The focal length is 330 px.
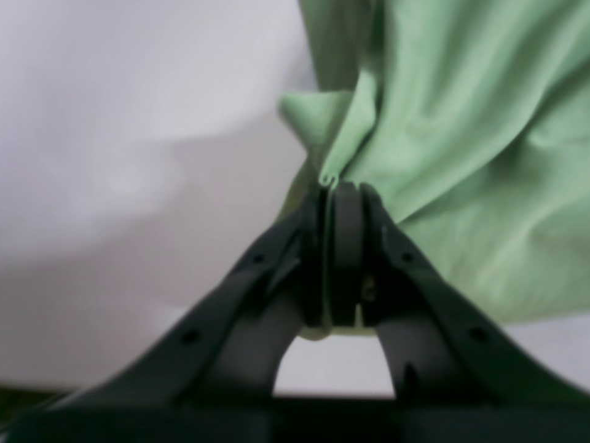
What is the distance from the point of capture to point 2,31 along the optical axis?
237 millimetres

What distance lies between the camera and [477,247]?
5.21 inches

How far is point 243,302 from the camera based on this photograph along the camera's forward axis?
72 millimetres

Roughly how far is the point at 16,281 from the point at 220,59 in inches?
7.70

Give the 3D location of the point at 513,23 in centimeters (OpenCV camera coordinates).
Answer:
(9.1, -8.3, 12.9)

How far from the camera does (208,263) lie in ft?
0.64

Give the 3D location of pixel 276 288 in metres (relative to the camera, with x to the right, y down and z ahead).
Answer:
(-0.004, 0.016, 0.081)

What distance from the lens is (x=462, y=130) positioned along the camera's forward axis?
0.13m

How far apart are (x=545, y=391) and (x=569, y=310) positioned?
113 mm

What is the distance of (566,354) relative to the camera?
13.6cm

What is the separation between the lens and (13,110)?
236mm

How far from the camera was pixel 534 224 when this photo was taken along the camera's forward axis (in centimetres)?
12.8

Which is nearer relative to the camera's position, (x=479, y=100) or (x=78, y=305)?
(x=479, y=100)

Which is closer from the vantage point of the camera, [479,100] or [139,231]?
[479,100]

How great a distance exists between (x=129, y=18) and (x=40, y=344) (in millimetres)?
210

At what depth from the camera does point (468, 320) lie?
61 millimetres

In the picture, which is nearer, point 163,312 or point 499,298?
point 499,298

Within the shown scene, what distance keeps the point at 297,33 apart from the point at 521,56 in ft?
0.36

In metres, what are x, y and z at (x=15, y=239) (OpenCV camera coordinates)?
(-0.180, 0.012, 0.239)

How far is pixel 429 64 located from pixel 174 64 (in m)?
0.14

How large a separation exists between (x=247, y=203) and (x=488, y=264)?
0.12 meters
